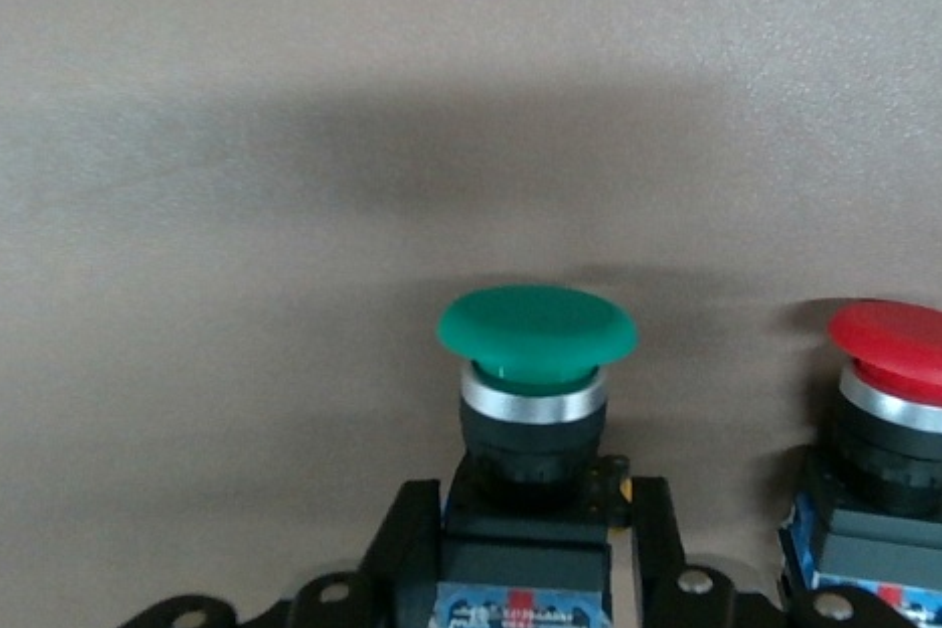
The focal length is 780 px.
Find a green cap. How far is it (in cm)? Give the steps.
Location: (536, 339)
Edges: (439, 340), (635, 340)
Span in pixels = 635 - 439 = 196 px
Physical span ~ 3.8 cm
Distance from the camera = focal length * physical span / span in pixels = 780 * 3.8 / 196 = 15.1 cm
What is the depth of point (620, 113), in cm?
17.6
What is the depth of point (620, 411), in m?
0.187
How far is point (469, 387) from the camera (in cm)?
15.3
